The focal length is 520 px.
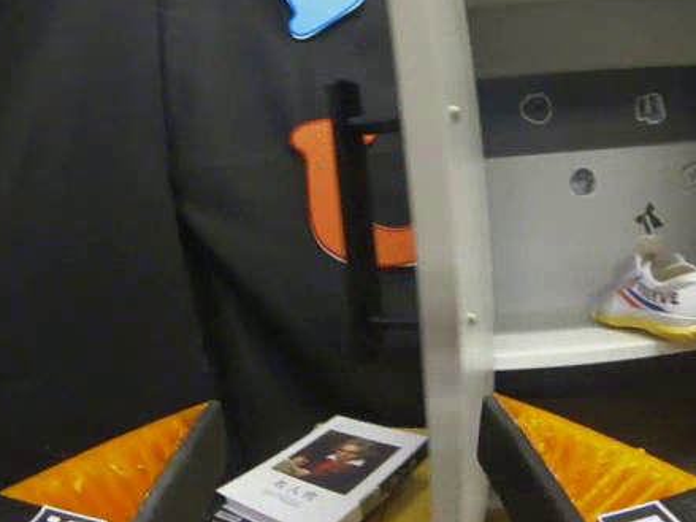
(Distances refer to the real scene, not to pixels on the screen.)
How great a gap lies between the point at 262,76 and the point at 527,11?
544 millimetres

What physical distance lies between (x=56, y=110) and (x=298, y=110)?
1.503ft

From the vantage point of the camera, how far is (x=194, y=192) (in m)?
0.98

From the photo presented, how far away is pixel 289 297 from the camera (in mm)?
1032

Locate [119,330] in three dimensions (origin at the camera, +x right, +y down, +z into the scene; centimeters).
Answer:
(-40.8, 15.4, 84.4)

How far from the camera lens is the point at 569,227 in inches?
25.64

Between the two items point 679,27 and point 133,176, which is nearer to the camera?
point 679,27

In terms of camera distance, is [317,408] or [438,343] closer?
[438,343]

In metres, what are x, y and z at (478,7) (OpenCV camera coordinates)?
(0.178, -0.387, 0.592)

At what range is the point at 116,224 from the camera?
0.83 metres

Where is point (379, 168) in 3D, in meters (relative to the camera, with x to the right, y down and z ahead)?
(0.059, -0.193, 0.923)

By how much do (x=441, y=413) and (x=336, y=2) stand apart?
925mm

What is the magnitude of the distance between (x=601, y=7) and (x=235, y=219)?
31.02 inches

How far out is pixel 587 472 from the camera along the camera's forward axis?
10.3 cm

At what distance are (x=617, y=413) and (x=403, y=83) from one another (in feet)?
2.08

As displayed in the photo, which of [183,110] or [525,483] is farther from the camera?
[183,110]

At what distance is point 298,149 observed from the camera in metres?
0.96

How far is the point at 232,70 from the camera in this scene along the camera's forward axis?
3.007 feet

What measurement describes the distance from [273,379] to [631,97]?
0.93 m

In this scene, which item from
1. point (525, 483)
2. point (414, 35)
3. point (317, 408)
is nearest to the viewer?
point (525, 483)

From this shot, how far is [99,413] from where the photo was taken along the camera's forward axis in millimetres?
804

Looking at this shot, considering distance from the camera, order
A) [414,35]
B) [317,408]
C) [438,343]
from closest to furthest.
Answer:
[414,35] → [438,343] → [317,408]

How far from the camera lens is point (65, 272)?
74.9 centimetres
